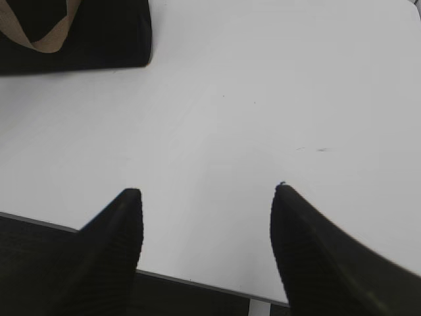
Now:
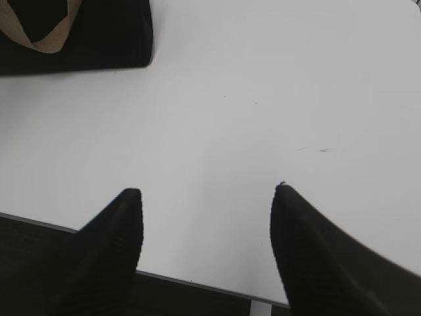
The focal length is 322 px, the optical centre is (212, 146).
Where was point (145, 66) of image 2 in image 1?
[144, 66]
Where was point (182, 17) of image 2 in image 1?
[181, 17]
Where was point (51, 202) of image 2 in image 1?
[51, 202]
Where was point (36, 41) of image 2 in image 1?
[35, 41]
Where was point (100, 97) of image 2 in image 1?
[99, 97]
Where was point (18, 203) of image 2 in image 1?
[18, 203]
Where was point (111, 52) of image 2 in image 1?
[110, 52]
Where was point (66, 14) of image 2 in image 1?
[66, 14]
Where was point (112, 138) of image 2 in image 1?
[111, 138]
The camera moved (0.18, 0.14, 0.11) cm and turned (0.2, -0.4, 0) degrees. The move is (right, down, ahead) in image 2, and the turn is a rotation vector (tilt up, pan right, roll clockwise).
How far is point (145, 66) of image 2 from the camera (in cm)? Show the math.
Match in image 1: (144, 66)
Lens distortion: small
With the camera's turn undone = (144, 66) rotated by (-0.2, 0.4, 0) degrees = (146, 67)
Shift in x = 146 - 145 = 1 px, too small to triangulate
Depth ~ 43.8 cm
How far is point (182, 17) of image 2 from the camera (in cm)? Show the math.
Match in image 1: (181, 17)
Lens distortion: small
With the camera's turn undone = (181, 17) rotated by (-0.2, 0.4, 0) degrees = (183, 18)
Shift in x = 183 - 182 = 1 px, too small to triangulate
Depth ~ 50.2 cm
